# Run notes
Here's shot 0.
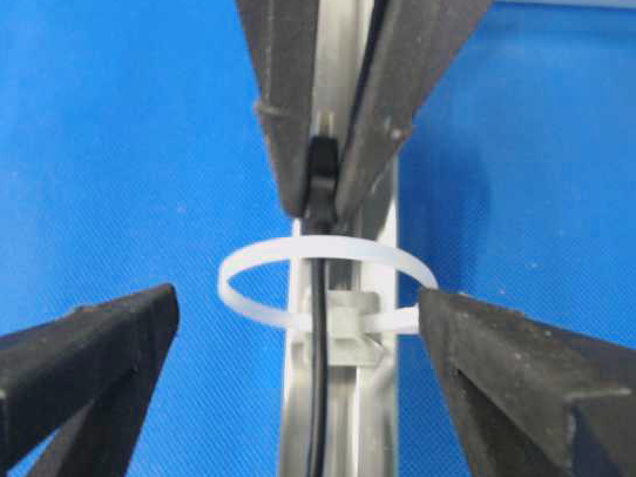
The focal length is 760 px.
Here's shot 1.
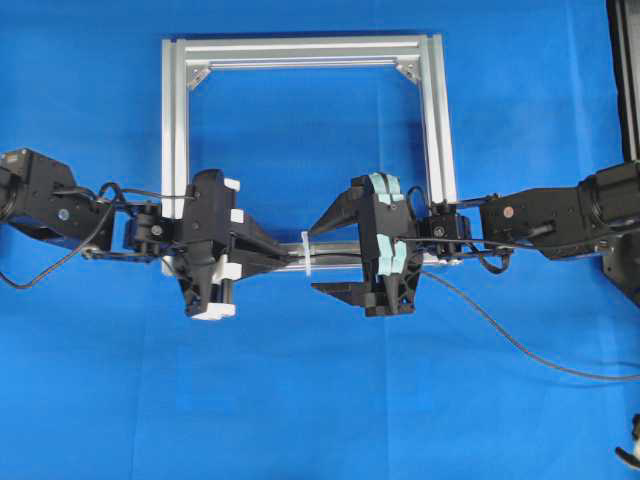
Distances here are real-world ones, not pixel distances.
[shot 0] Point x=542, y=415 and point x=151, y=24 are 22.9 cm apart.
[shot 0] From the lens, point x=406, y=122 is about 16.3 cm away.
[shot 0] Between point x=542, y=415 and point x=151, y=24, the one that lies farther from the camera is point x=151, y=24.
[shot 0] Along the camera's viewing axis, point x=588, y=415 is 8.9 cm out.
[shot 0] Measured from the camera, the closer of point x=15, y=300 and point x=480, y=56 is point x=15, y=300.
